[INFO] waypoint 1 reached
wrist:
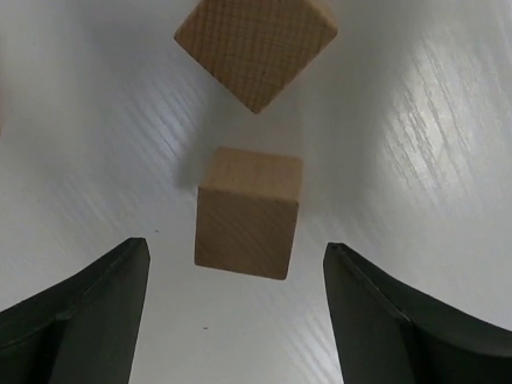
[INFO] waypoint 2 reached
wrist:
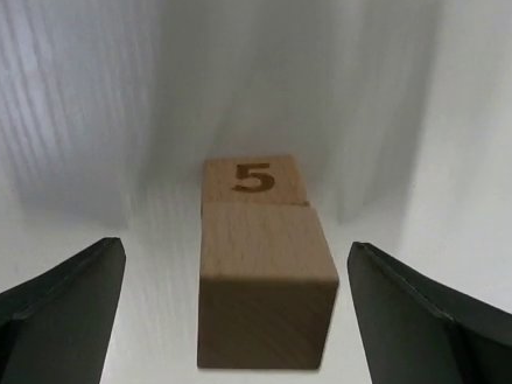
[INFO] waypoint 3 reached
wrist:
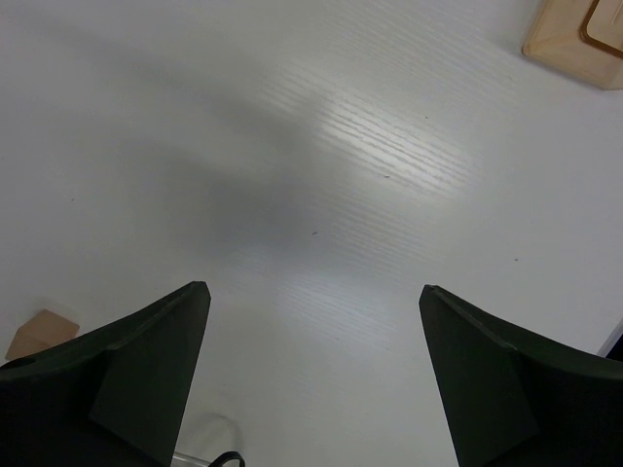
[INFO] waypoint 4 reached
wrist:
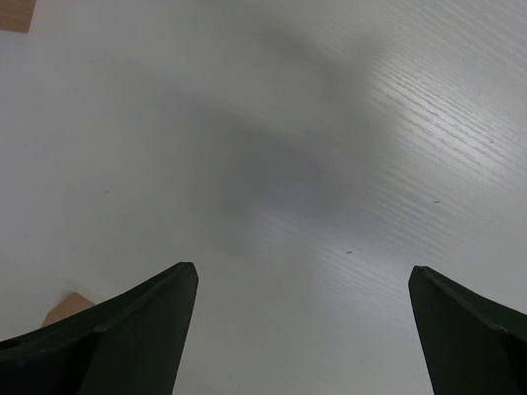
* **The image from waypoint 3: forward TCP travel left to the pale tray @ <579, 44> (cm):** 12.7
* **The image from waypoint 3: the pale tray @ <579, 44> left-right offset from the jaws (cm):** right: 14.3
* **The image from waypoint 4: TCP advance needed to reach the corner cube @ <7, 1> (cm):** 16.0
